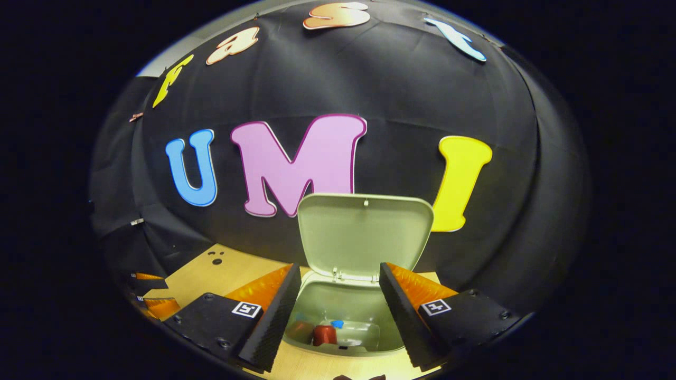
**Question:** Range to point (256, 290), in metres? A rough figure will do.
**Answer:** 0.09

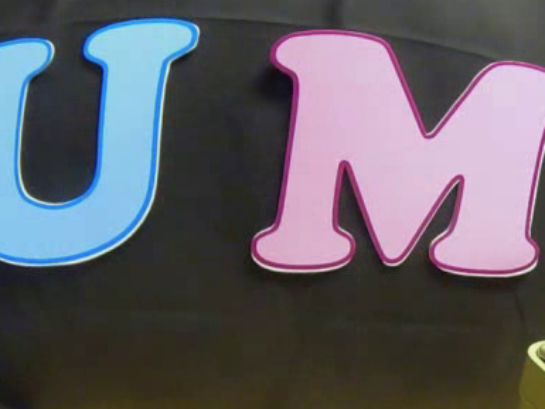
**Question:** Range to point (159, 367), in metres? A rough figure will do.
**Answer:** 0.56

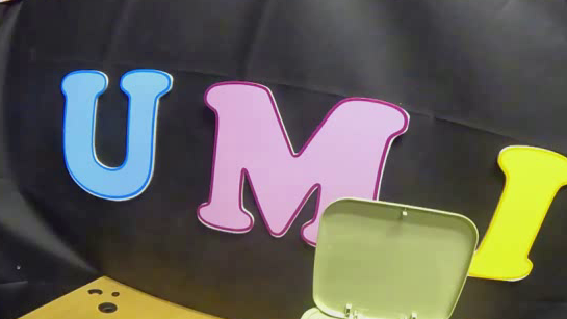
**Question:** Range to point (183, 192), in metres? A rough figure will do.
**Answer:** 0.64

